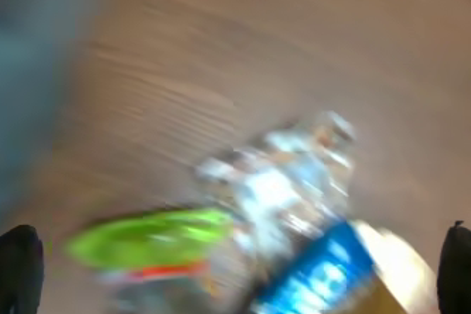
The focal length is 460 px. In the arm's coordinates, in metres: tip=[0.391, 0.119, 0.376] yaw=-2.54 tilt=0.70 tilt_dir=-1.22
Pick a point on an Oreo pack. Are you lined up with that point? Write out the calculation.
Oreo pack: at (326, 273)
Spot straight below the gripper: (156, 204)
Error right in the image ≈ 0.153 m
Error up in the image ≈ -0.060 m
Image right, in the arm's axes = (cos(yaw), sin(yaw)) = (cos(-2.54), sin(-2.54)) = (-0.824, -0.566)
Image up, in the arm's axes = (-sin(yaw), cos(yaw)) = (0.566, -0.824)
Move = error right · image right + error up · image up = 0.153 · (-0.824, -0.566) + (-0.060) · (0.566, -0.824) = (-0.160, -0.037) m
Goal = tip + move = (0.391, 0.119) + (-0.160, -0.037) = (0.231, 0.082) m
Distance to move = √((-0.160)² + (-0.037)²) = 0.164 m
Lined up (within 0.02 m)? 0.164 ≥ 0.02, so no
